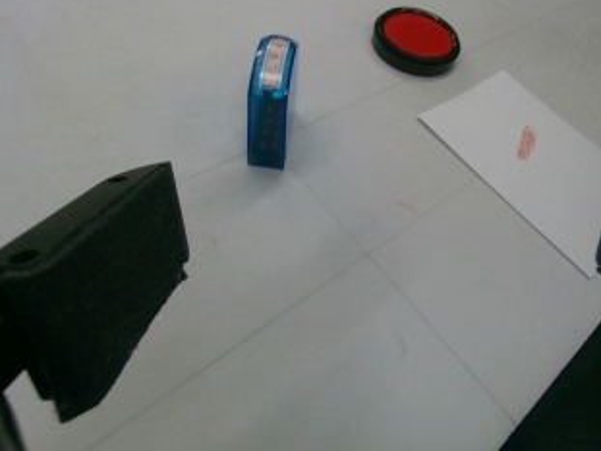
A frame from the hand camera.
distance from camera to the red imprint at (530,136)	30.1 centimeters
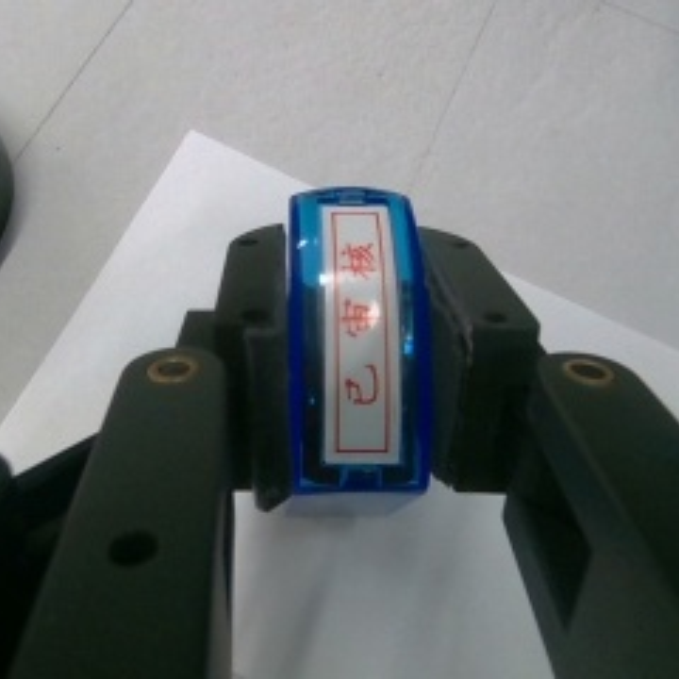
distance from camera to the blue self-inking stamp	8.2 centimeters
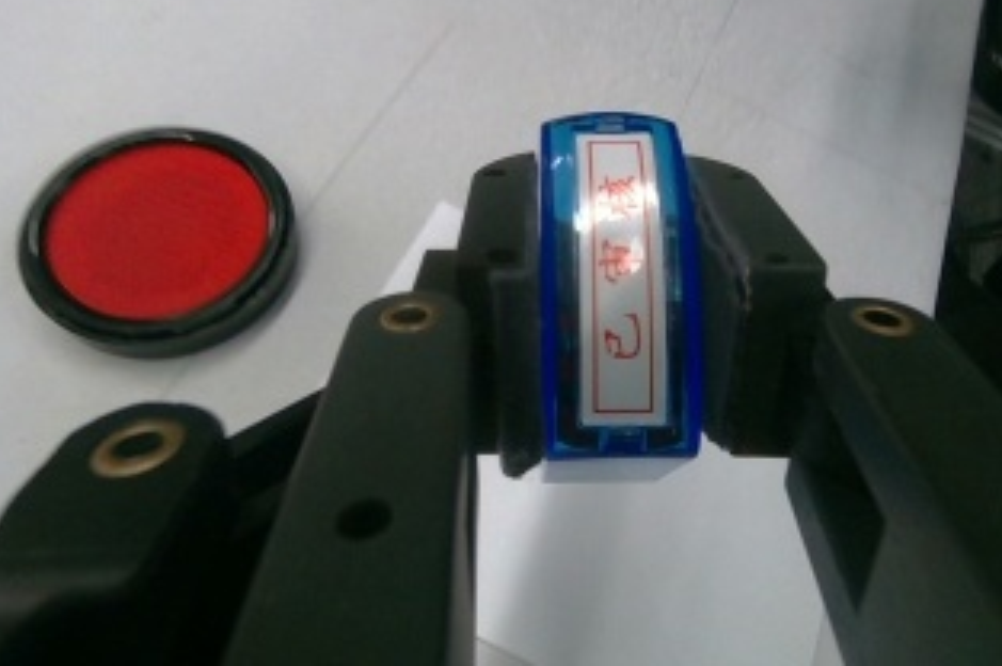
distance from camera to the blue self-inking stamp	8.4 centimeters
